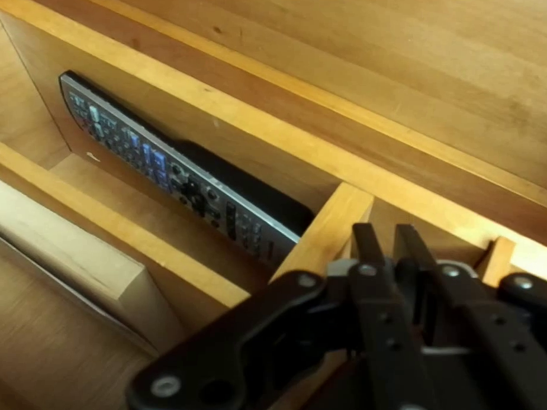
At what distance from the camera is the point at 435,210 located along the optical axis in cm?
20.5

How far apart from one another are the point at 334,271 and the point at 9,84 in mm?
301

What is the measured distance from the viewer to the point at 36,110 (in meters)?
0.356

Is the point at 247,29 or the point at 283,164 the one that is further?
the point at 247,29

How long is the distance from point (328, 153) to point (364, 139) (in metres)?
0.180

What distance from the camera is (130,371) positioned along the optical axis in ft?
0.970

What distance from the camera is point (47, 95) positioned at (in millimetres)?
345

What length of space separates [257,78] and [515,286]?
0.347 m

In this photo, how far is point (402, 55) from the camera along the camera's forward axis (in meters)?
0.334

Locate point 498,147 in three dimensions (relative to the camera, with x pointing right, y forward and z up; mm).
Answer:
(181, 339, 46)

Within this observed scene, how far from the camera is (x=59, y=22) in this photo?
11.16 inches

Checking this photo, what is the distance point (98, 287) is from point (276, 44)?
28.3cm

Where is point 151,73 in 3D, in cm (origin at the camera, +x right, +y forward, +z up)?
(-7.0, 25.8, 7.6)

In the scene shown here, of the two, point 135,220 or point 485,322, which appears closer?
point 485,322

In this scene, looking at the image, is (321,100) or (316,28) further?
(321,100)

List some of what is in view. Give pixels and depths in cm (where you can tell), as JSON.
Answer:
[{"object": "marker", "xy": [339, 268]}, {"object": "remote control", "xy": [176, 175], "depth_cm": 26.6}]

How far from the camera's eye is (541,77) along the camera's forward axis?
28.4 cm

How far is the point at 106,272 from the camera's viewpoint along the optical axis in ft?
0.665
